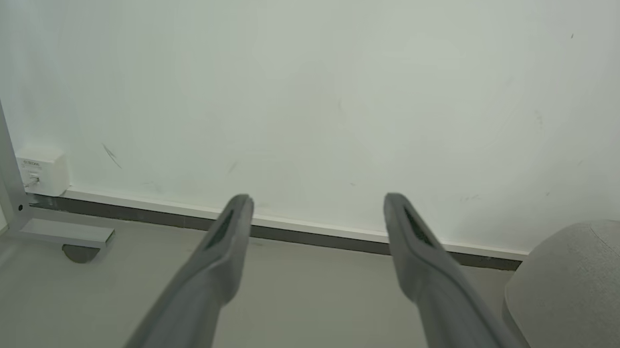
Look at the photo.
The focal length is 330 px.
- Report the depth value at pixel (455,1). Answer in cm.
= 58.2
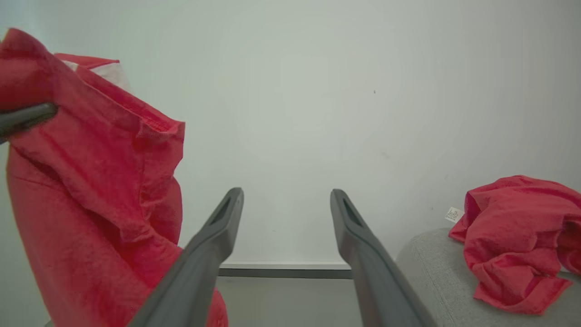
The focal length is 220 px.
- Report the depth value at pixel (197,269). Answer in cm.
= 6.9
